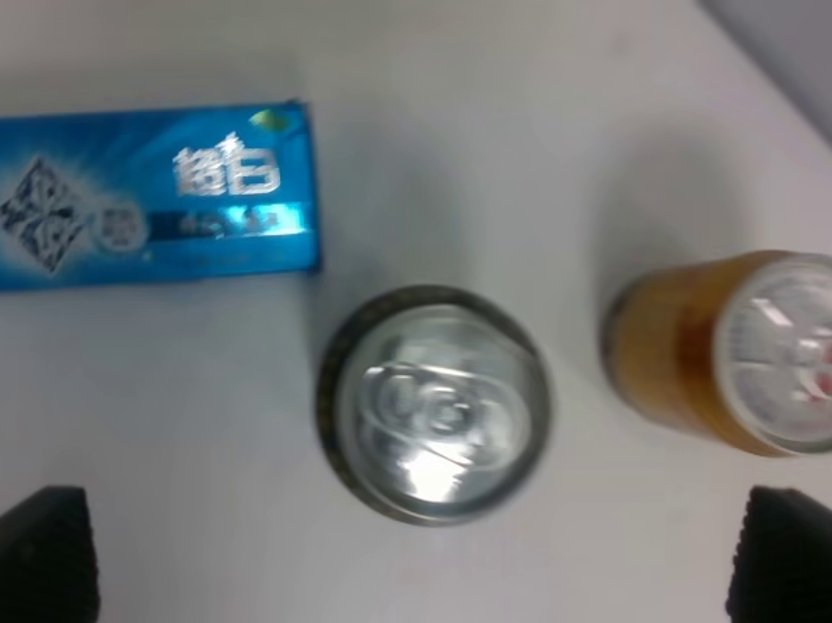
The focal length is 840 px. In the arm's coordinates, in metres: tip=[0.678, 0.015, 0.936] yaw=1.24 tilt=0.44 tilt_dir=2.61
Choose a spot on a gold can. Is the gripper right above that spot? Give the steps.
Gold can: pixel (733, 352)
Going straight down, the gripper lands at: (375, 475)
Offset right in the image ≈ 0.099 m
Offset up in the image ≈ 0.032 m
Image right, in the arm's axes = (cos(yaw), sin(yaw)) = (cos(1.24), sin(1.24)) = (0.325, 0.946)
Image up, in the arm's axes = (-sin(yaw), cos(yaw)) = (-0.946, 0.325)
Move = offset right × image right + offset up × image up = 0.099 × (0.325, 0.946) + 0.032 × (-0.946, 0.325) = (0.002, 0.104) m
Target = tip + move = (0.678, 0.015) + (0.002, 0.104) = (0.680, 0.119) m
Length of the move = √(0.002² + 0.104²) = 0.104 m
Lined up (within 0.02 m)? 0.104 ≥ 0.02, so no
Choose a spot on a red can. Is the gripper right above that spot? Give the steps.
Red can: pixel (434, 406)
Going straight down, the gripper lands at: (375, 475)
Offset right in the image ≈ 0.014 m
Offset up in the image ≈ 0.018 m
Image right, in the arm's axes = (cos(yaw), sin(yaw)) = (cos(1.24), sin(1.24)) = (0.325, 0.946)
Image up, in the arm's axes = (-sin(yaw), cos(yaw)) = (-0.946, 0.325)
Move = offset right × image right + offset up × image up = 0.014 × (0.325, 0.946) + 0.018 × (-0.946, 0.325) = (-0.012, 0.019) m
Target = tip + move = (0.678, 0.015) + (-0.012, 0.019) = (0.666, 0.034) m
Length of the move = √((-0.012)² + 0.019²) = 0.022 m
Lined up (within 0.02 m)? 0.022 ≥ 0.02, so no
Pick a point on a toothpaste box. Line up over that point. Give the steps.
Toothpaste box: pixel (132, 196)
Going straight down, the gripper lands at: (375, 475)
Offset right in the image ≈ -0.073 m
Offset up in the image ≈ 0.083 m
Image right, in the arm's axes = (cos(yaw), sin(yaw)) = (cos(1.24), sin(1.24)) = (0.325, 0.946)
Image up, in the arm's axes = (-sin(yaw), cos(yaw)) = (-0.946, 0.325)
Move = offset right × image right + offset up × image up = -0.073 × (0.325, 0.946) + 0.083 × (-0.946, 0.325) = (-0.102, -0.042) m
Target = tip + move = (0.678, 0.015) + (-0.102, -0.042) = (0.576, -0.027) m
Length of the move = √((-0.102)² + (-0.042)²) = 0.110 m
Lined up already (within 0.02 m)? 0.110 ≥ 0.02, so no
